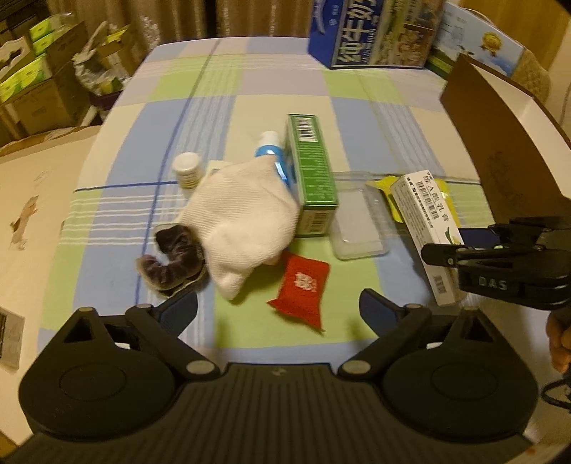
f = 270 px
Q1. At what distance from the camera does point x=90, y=220 appear?
A1. Depth: 24.6 cm.

Q2. At what distance from the camera does point x=184, y=312 appear?
A2. Depth: 11.7 cm.

Q3. At what distance from the camera does point x=422, y=301 appear?
A3. Depth: 22.0 cm.

Q4. At what distance from the camera does point x=141, y=23 appear?
A4. Depth: 104.2 cm.

Q5. At what distance from the camera does point x=409, y=267 appear?
A5. Depth: 23.9 cm.

